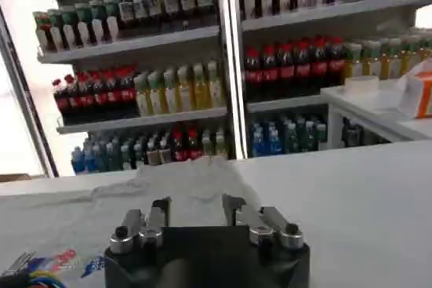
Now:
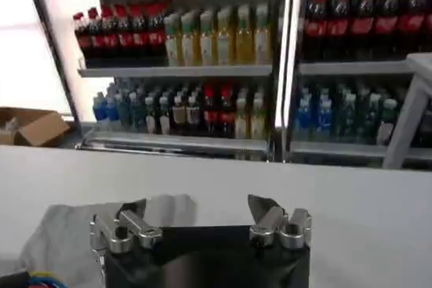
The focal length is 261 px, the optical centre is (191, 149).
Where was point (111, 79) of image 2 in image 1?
[86, 135]
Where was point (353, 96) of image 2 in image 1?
[293, 124]
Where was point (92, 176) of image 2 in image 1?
[103, 186]
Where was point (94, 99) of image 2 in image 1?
[72, 153]
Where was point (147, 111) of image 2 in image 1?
[123, 158]
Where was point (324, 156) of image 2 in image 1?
hidden
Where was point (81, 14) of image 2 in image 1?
[59, 80]
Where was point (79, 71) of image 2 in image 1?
[57, 128]
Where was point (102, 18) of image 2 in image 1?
[78, 82]
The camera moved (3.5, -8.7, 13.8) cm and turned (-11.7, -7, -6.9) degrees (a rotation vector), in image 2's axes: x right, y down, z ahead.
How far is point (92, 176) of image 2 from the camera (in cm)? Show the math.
Same point in image 1: (103, 186)
Lens distortion: small
Corrected for the turn = (103, 186) rotated by (11.7, 7, 6.9) degrees = (137, 124)
Parallax in y = 124 - 176 = -52 px
Pixels from centre = 124 - 149 = -25 px
Depth = (focal length * move down - pixels from centre * move ahead) / parallax = (261 * (-8.7) - (-25) * 13.8) / (-52) = (-2270.7 - (-345)) / (-52) = -1925.7 / (-52) = 37.0 cm
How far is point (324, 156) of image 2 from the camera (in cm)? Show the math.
Same point in image 1: hidden, so can't triangulate
Depth ≈ 104.1 cm
